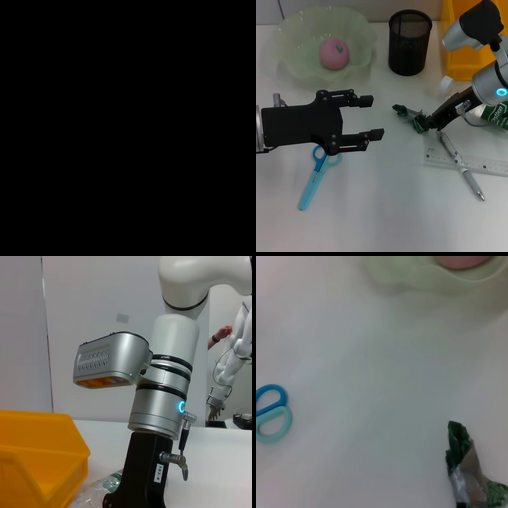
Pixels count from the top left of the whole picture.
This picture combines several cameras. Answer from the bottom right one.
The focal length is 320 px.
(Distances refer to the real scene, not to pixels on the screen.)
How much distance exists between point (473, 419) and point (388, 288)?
157mm

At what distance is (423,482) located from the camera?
216 mm

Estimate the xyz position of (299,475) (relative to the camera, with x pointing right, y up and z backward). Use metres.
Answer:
(-0.062, -0.070, -0.242)

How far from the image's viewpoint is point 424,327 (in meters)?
0.279

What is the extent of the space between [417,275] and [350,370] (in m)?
0.114

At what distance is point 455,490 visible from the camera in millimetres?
201

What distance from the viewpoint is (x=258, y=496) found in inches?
9.55

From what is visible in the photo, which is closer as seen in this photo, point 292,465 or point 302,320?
point 292,465

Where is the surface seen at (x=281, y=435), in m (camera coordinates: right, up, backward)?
(-0.081, -0.044, -0.262)

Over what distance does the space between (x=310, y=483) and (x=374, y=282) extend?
0.653 ft

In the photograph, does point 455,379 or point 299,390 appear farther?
point 299,390

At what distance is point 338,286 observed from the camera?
1.090 feet

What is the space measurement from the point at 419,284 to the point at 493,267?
0.218 feet

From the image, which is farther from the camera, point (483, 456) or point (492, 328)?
point (492, 328)

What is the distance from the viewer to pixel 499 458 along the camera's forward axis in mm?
210

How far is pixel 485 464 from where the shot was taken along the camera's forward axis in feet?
0.691

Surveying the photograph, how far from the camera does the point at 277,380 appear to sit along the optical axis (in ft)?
0.959
